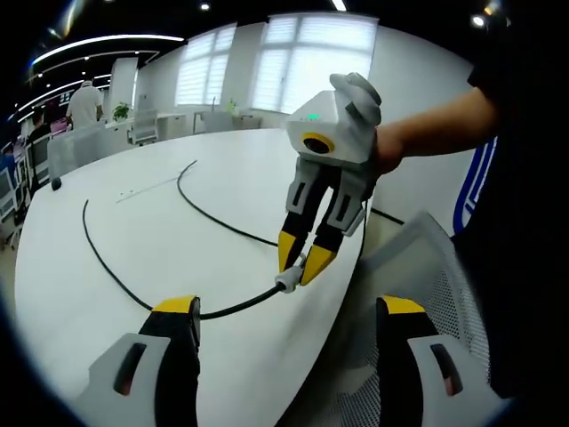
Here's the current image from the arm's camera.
**Question:** How far apart are the spot at (384, 76) and the spot at (268, 253) in real space, point to point (centimeters)?
**Answer:** 262.7 centimeters.

**Question:** Is the spot at (185, 236) less than 60 centimeters away from where the picture was taken? (yes/no)
**Answer:** Yes.

**Question:** The spot at (203, 202) closer than 20 centimeters to the lens? (yes/no)
**Answer:** No.

**Question:** Estimate the distance between the camera and the spot at (148, 94). I need it in centimeters.
**Answer:** 408.8 centimeters.

**Question:** does the camera sit more than 40 centimeters from the spot at (323, 332)
(yes/no)
**Answer:** No.

**Question:** Please report the distance between the lens and the spot at (268, 253). I need it in centimeters.
**Answer:** 35.3 centimeters.

**Question:** Depth of the spot at (384, 76) from the viewer (centimeters)?
**Answer:** 167.3 centimeters.

**Question:** dist the spot at (203, 202) to the spot at (355, 237) (centimeters)?
**Answer:** 40.2 centimeters.

